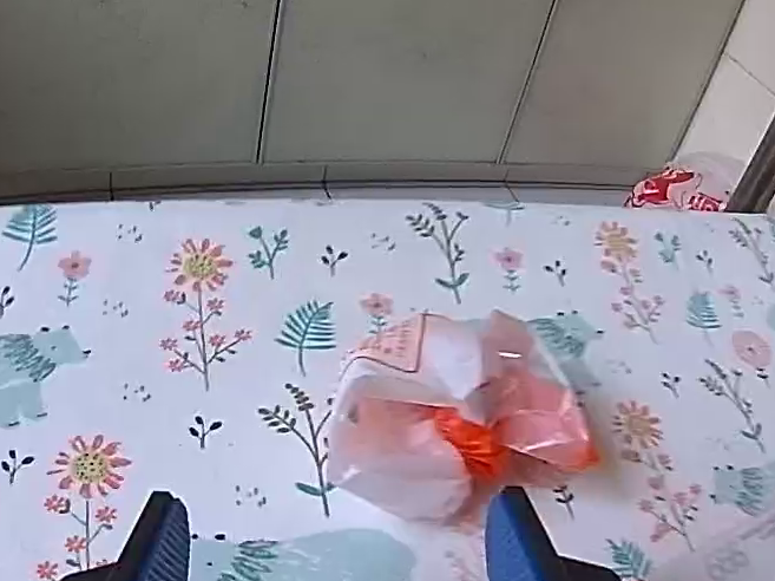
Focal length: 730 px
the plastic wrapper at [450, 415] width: 6.8 cm
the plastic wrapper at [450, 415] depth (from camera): 19.2 cm
